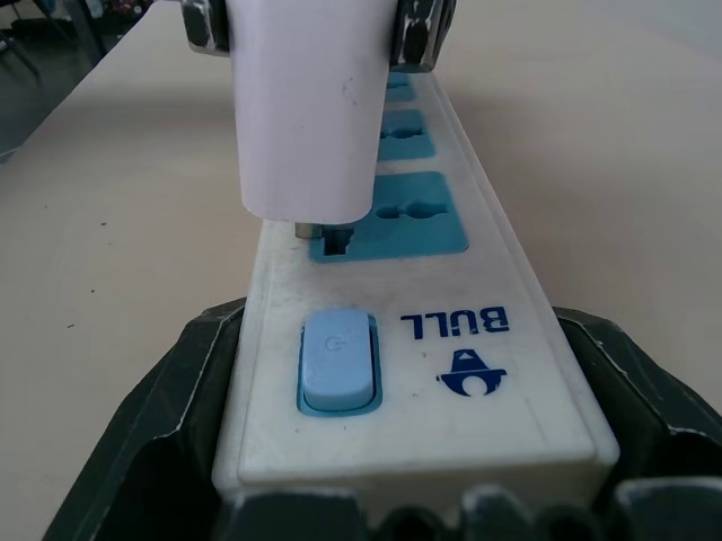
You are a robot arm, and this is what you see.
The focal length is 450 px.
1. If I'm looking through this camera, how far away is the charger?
2.8 inches.
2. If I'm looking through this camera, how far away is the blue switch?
2.7 inches.
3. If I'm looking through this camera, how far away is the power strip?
2.7 inches.
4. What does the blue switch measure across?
0.4 inches.
